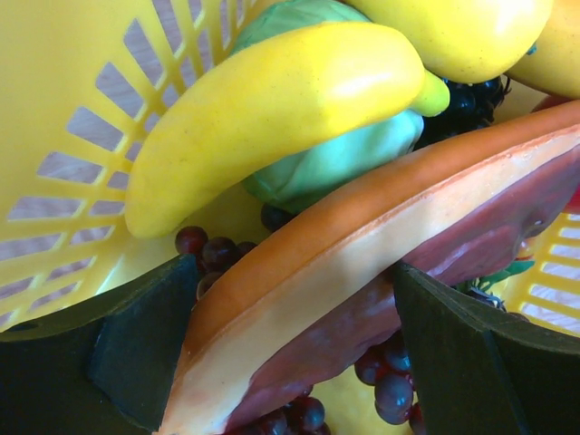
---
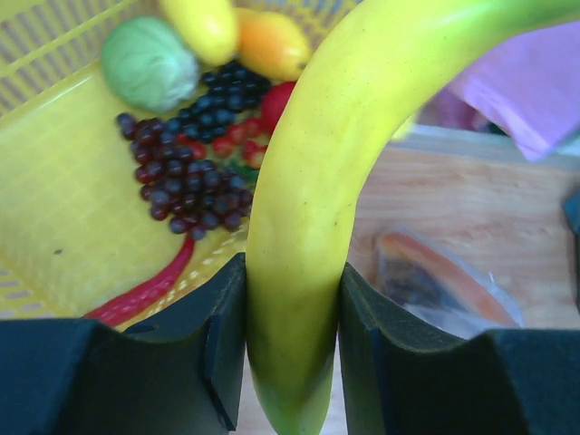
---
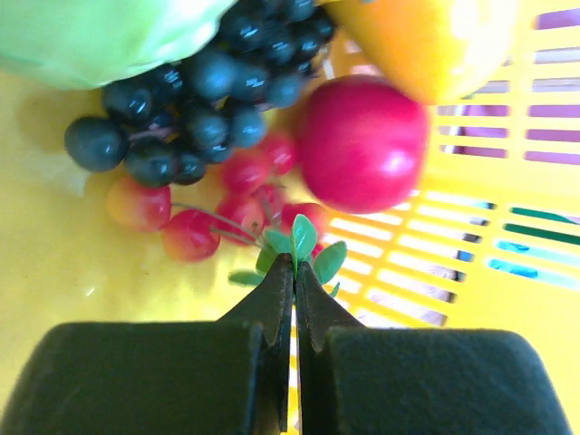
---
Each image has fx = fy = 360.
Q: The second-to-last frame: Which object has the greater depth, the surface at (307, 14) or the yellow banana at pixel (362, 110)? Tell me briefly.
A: The surface at (307, 14), I'd say.
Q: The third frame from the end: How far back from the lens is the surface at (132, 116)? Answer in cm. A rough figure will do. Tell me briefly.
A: Roughly 13 centimetres from the viewpoint.
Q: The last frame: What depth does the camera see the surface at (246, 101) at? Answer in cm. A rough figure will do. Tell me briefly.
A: 14 centimetres from the camera.
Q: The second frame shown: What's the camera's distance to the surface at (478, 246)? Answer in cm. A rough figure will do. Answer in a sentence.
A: The surface at (478, 246) sits about 52 centimetres away.
